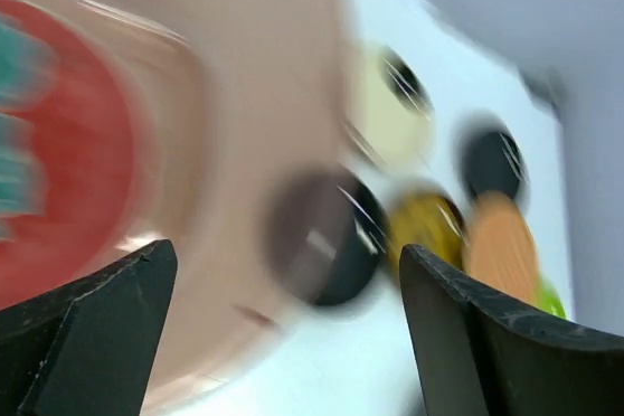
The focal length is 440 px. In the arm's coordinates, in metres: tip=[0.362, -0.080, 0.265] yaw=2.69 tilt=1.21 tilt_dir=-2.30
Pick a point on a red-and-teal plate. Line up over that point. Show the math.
Red-and-teal plate: at (52, 188)
Spot straight below the gripper: (110, 283)
Offset right in the image ~ -0.051 m
Offset up in the image ~ 0.065 m
Image right, in the arm's axes = (cos(yaw), sin(yaw)) = (cos(2.69), sin(2.69)) = (-0.900, 0.436)
Image up, in the arm's axes = (-sin(yaw), cos(yaw)) = (-0.436, -0.900)
Move = offset right * image right + offset up * image up = -0.051 * (-0.900, 0.436) + 0.065 * (-0.436, -0.900) = (0.018, -0.081) m
New position = tip + move = (0.362, -0.080) + (0.018, -0.081) = (0.380, -0.161) m
Distance to move = sqrt(0.018**2 + (-0.081)**2) = 0.083 m
Lined up already (within 0.02 m)? 0.083 >= 0.02, so no
